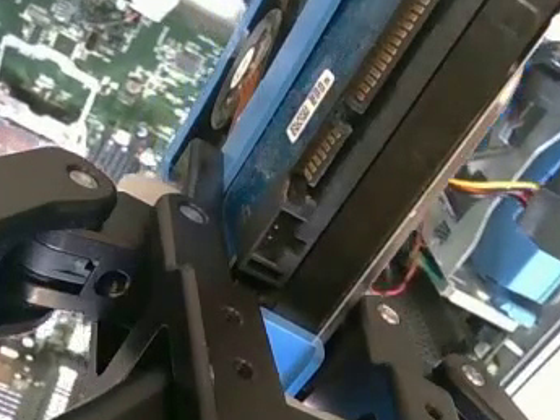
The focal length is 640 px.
What's the depth of the spot at pixel (161, 47) in this frame?
Answer: Roughly 16.2 inches
Checking: how far is the spot at pixel (156, 159) from my camera right now?
Answer: Roughly 17.4 inches
camera to the spot at pixel (534, 274) distance pls
Answer: Roughly 13.5 inches
distance camera the spot at pixel (229, 146)
Answer: Roughly 5.7 inches
Need depth of the spot at pixel (85, 185) from the camera.
Answer: Roughly 4.1 inches
In terms of depth, which comes first from the camera: the spot at pixel (107, 62) or the spot at pixel (106, 302)?
Answer: The spot at pixel (106, 302)
Compute the norm of the vector from the spot at pixel (107, 62) to the spot at pixel (161, 47).
Answer: Roughly 1.4 inches
What's the as-the-crow-flies distance from the spot at pixel (534, 274) to the spot at pixel (106, 302)?
Answer: Roughly 11.3 inches
